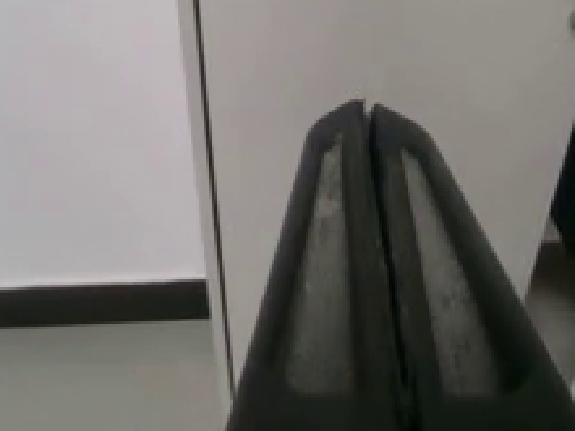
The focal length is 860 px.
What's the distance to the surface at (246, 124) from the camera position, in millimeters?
Approximately 549 millimeters

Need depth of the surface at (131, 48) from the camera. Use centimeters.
Approximately 85 centimeters

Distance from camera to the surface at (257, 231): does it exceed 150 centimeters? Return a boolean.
False

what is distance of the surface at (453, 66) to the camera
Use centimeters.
Approximately 54 centimeters

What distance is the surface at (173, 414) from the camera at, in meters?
Approximately 1.06 meters

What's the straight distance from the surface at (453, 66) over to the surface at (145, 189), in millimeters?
Approximately 529 millimeters

